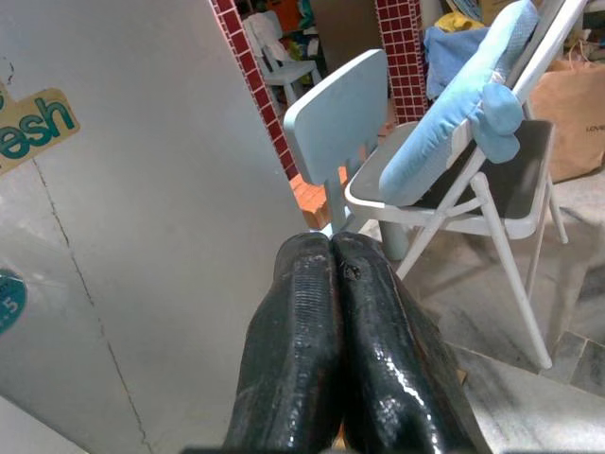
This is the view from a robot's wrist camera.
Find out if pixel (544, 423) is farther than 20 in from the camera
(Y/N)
Y
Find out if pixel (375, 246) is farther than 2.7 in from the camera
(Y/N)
Y
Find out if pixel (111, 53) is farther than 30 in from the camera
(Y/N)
N
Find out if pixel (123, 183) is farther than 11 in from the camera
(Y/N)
Y
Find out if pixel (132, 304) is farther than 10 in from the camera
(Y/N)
Y
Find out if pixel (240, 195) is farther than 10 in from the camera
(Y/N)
Y
